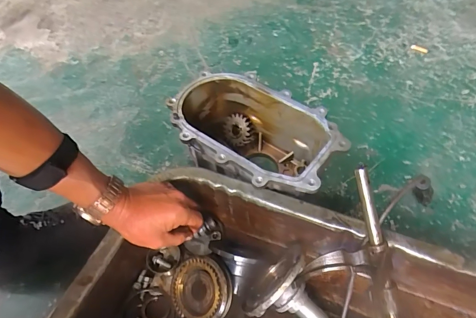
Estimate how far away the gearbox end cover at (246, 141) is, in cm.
55.2
